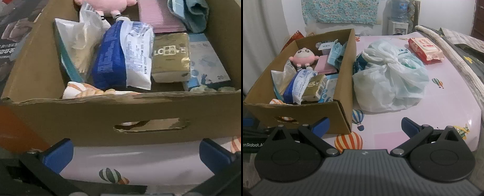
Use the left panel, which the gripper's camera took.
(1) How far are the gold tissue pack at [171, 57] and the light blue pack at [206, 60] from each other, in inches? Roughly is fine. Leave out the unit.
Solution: 3
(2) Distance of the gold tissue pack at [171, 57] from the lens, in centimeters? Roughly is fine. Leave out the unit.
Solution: 26
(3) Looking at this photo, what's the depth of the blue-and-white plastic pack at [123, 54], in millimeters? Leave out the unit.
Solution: 267
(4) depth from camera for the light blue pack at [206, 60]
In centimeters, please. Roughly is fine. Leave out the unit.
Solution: 28
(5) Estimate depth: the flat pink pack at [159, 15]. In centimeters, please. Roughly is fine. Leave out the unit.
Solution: 34
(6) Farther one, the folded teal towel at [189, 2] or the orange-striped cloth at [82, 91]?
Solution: folded teal towel
